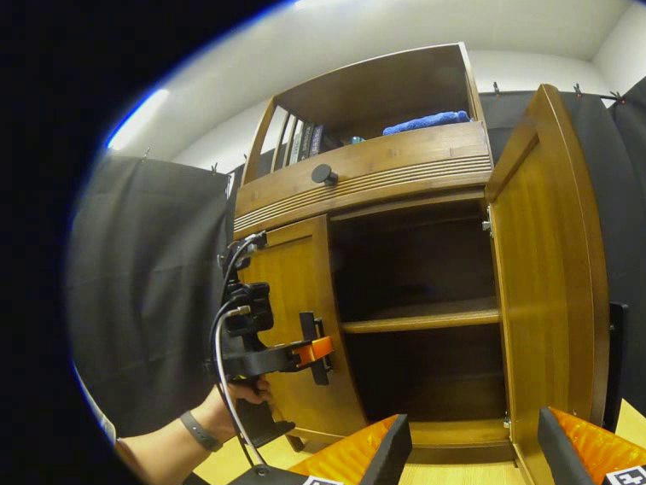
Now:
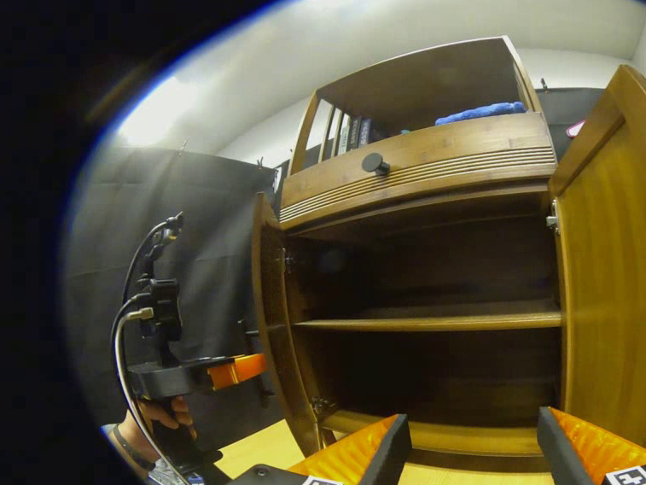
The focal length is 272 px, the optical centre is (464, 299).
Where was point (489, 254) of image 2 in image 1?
[436, 255]
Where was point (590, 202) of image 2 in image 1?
[514, 210]
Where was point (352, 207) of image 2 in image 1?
[303, 216]
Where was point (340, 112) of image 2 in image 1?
[294, 119]
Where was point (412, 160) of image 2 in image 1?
[360, 170]
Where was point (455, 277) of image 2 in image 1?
[404, 279]
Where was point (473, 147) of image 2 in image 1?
[417, 156]
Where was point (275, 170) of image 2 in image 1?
[228, 176]
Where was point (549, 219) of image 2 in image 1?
[485, 224]
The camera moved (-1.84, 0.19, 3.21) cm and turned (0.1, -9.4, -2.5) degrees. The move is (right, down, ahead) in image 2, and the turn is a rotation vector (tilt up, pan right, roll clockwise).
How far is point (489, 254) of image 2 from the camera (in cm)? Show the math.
Match in image 1: (436, 255)
Lens distortion: too large to triangulate
Depth ≈ 76.6 cm
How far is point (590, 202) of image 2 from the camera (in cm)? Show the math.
Match in image 1: (514, 210)
Lens distortion: too large to triangulate
Depth ≈ 22.0 cm
